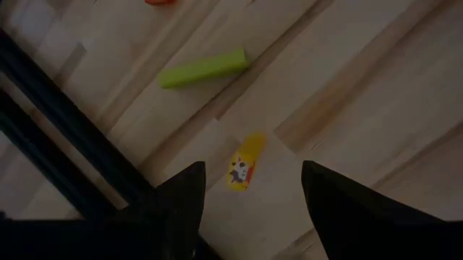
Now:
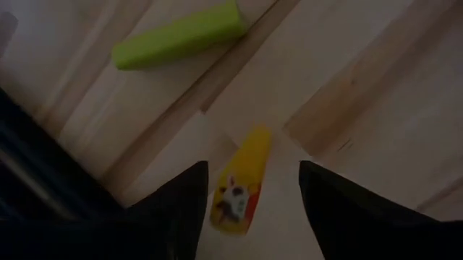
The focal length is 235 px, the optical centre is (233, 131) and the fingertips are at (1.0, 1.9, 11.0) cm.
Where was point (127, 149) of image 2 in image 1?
[160, 145]
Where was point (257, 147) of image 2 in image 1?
[254, 143]
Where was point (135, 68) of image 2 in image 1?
[172, 87]
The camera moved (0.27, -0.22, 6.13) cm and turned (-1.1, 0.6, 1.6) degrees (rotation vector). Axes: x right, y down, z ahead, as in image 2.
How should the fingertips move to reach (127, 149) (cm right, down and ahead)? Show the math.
Same point in image 1: (160, 145)
Lens distortion: small
With the camera's turn undone = (160, 145) rotated by (1.1, -0.6, -1.6) degrees = (158, 143)
Disparity in x = 158 − 127 = 31 px
Pixels from centre = 158 − 233 = -75 px
Depth = (focal length × move right − pixels from centre × move ahead) / disparity = (235 × 0.27 − (-75) × 6.13) / 31 = (63.45 − (-459.75)) / 31 = 523.2 / 31 = 16.9 cm
Right of the camera = (x − centre x) × depth / focal length = (127 − 233) × 16.9 / 235 = -7.6 cm
Down from the camera = (y − centre y) × depth / focal length = (149 − 131) × 16.9 / 235 = 1.3 cm
From the fingertips = (right, down, depth) − fingertips = (-7.6, 1.3, 16.9) − (1.0, 1.9, 11.0) = (-8.6, -0.6, 5.9) cm
Between the fingers? no
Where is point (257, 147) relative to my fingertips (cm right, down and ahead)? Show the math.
Same point in image 1: (254, 143)
Lens distortion: small
With the camera's turn undone = (254, 143) rotated by (1.1, -0.6, -1.6) degrees = (252, 138)
Disparity in y = 138 − 147 = -9 px, too small to triangulate
Depth by eye ≈ 11.0 cm
Right of the camera = (x − centre x) × depth / focal length = (257 − 233) × 11.0 / 235 = 1.1 cm
Down from the camera = (y − centre y) × depth / focal length = (147 − 131) × 11.0 / 235 = 0.7 cm
From the fingertips = (right, down, depth) − fingertips = (1.1, 0.7, 11.0) − (1.0, 1.9, 11.0) = (0.1, -1.2, 0.0) cm
Between the fingers? maybe
